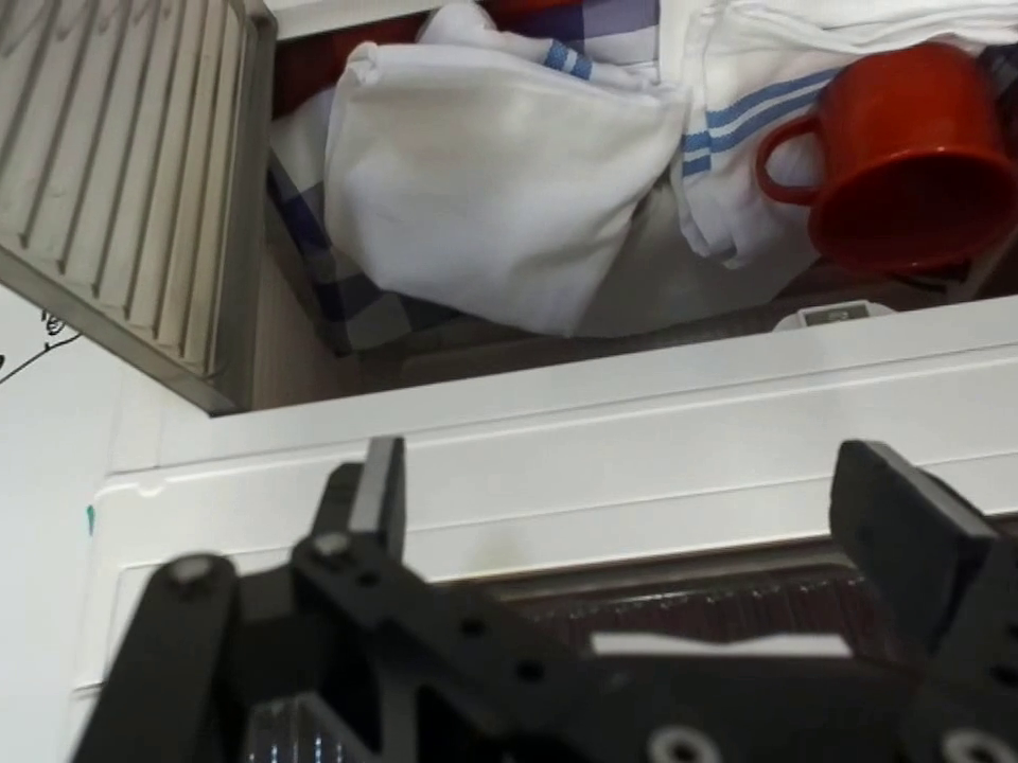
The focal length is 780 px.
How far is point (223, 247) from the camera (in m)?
0.280
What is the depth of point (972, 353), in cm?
20.7
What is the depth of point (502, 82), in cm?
34.9
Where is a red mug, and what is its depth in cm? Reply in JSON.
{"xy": [912, 149], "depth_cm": 33.6}
